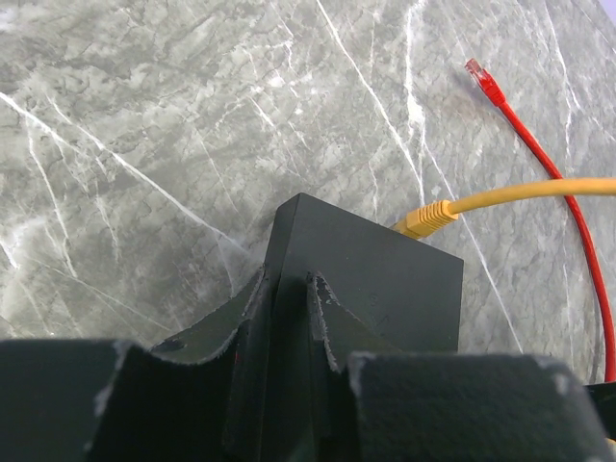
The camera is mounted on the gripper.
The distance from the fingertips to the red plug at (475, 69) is 8.3 inches.
